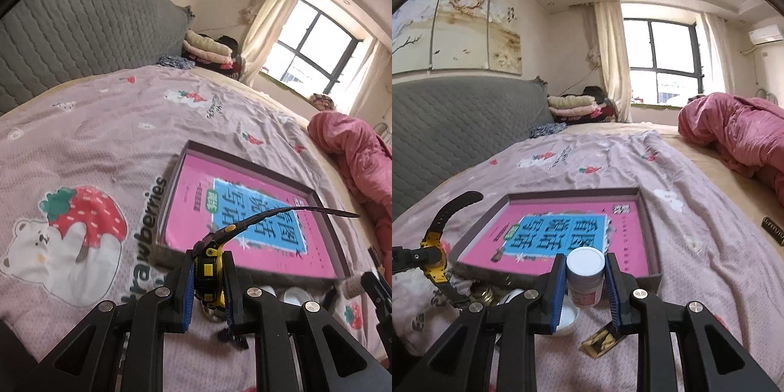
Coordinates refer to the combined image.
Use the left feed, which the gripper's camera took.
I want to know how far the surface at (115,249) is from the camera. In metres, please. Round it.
0.17 metres.
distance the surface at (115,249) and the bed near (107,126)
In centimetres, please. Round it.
26 centimetres.
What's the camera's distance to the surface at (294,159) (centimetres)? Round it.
56 centimetres.
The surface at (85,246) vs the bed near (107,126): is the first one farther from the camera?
No.
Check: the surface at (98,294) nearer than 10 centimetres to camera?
No.
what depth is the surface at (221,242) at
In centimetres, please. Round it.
11 centimetres.
